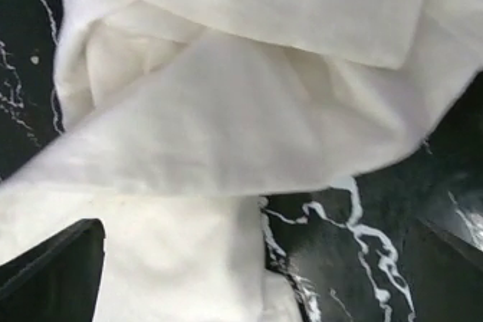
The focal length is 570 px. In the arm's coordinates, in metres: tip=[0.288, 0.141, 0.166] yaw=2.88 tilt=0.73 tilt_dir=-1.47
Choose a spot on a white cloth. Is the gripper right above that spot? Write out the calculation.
White cloth: pixel (270, 36)
Going straight down, the gripper lands at: (320, 167)
Offset right in the image ≈ -0.020 m
Offset up in the image ≈ 0.054 m
Image right, in the arm's axes = (cos(yaw), sin(yaw)) = (cos(2.88), sin(2.88)) = (-0.966, 0.259)
Image up, in the arm's axes = (-sin(yaw), cos(yaw)) = (-0.259, -0.966)
Move = offset right × image right + offset up × image up = -0.020 × (-0.966, 0.259) + 0.054 × (-0.259, -0.966) = (0.005, -0.057) m
Goal = tip + move = (0.288, 0.141) + (0.005, -0.057) = (0.293, 0.084) m
Distance to move = √(0.005² + (-0.057)²) = 0.057 m
Lined up (within 0.02 m)? 0.057 ≥ 0.02, so no
